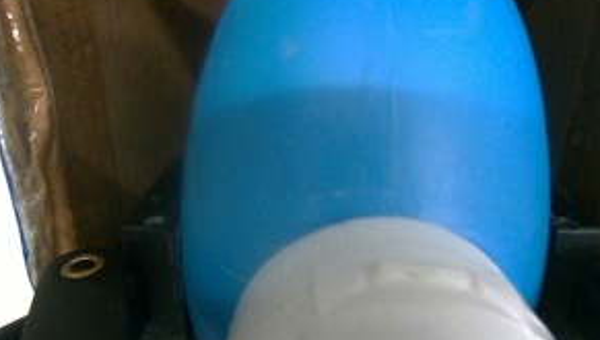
- More than 5.8 centimetres between the camera and point x=559, y=242?
- Yes
- Give me the depth of point x=514, y=219. Answer in a sentence.
- The camera is separated from point x=514, y=219 by 7.1 centimetres.
- i need the depth for the white cap at x=384, y=336
Answer in a sentence.
- The camera depth at the white cap at x=384, y=336 is 4.9 centimetres.
- So how far away from us is point x=592, y=246 in this picture? Answer in a sentence.
- Point x=592, y=246 appears at a camera distance of 7.6 centimetres.
- How far does the camera sit from point x=337, y=62? Answer in a sentence.
- Looking through the camera, point x=337, y=62 is about 6.6 centimetres away.
- Where along the depth axis is point x=349, y=126, counting from the camera? Answer in a sentence.
- The range from the camera to point x=349, y=126 is 6.6 centimetres.
- The white cap at x=384, y=336 to point x=40, y=308, how far? Answer in a sentence.
- Measured in 3D, the distance from the white cap at x=384, y=336 to point x=40, y=308 is 4.6 centimetres.
- What's the z-distance of point x=357, y=176 from the camera? Answer in a sentence.
- The estimated depth of point x=357, y=176 from the camera is 6.6 centimetres.
